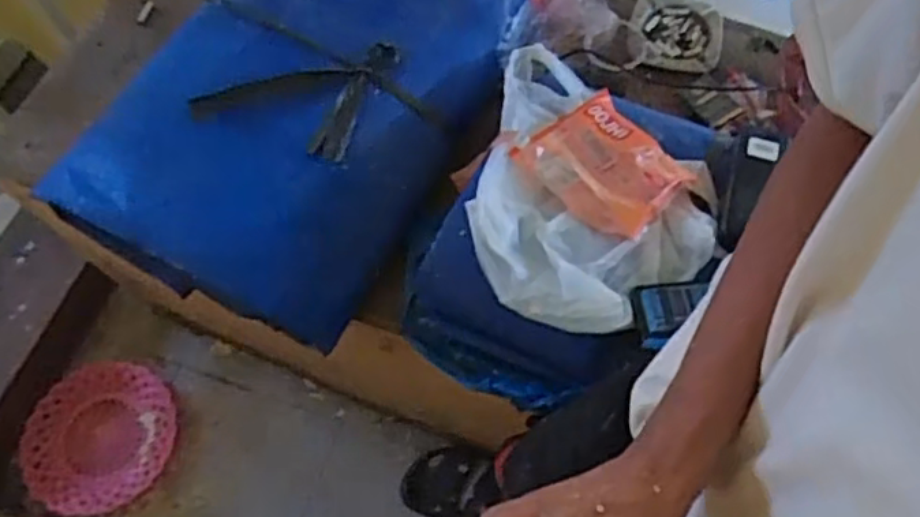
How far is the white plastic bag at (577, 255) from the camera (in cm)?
84.2
